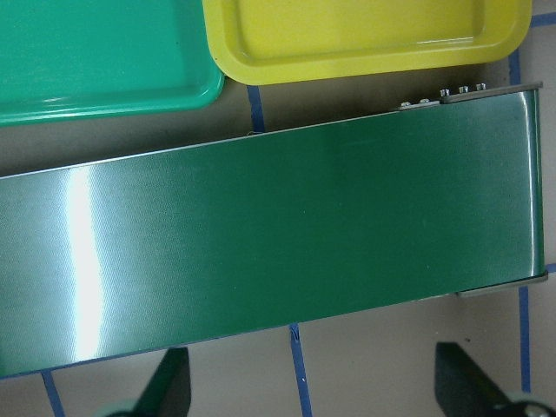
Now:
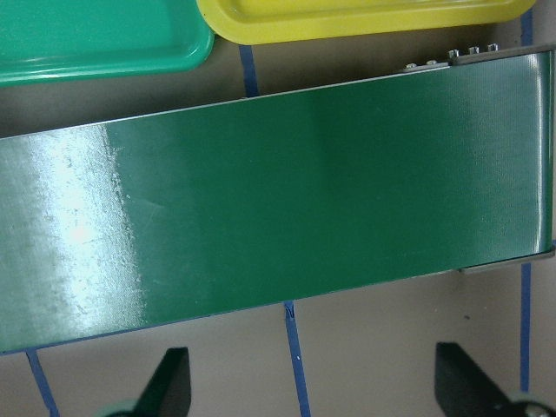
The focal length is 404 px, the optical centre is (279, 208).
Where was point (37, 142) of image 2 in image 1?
[61, 175]
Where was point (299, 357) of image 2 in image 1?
[304, 379]
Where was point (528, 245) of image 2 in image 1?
[523, 269]
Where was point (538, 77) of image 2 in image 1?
[525, 113]
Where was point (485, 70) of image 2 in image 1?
[475, 108]
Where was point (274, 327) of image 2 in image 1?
[280, 349]
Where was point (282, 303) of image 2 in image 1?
[288, 326]
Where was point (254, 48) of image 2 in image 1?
[261, 88]
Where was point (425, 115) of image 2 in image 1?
[420, 149]
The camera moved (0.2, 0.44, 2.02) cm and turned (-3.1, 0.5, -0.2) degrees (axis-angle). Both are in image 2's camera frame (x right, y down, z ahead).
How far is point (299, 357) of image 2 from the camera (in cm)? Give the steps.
In image 1: (304, 379)
Lens distortion: small
Without the rotation = (304, 379) rotated by (3.1, -0.5, 0.2) degrees = (299, 354)
Shift in y = 354 − 357 = -3 px, too small to triangulate
Depth ≈ 39.8 cm
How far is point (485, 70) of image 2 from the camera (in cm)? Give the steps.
In image 1: (475, 108)
Lens distortion: small
Without the rotation = (475, 108) rotated by (3.1, -0.5, 0.2) degrees = (474, 86)
Shift in y = 86 − 70 = 16 px
Pixels from centre = 86 − 208 = -122 px
Depth = (focal length × move down − pixels from centre × move ahead) ÷ shift = (404 × 0.44 − (-122) × 2.02) ÷ 16 = (177.76 − (-246.44)) ÷ 16 = 424.2 ÷ 16 = 26.5 cm
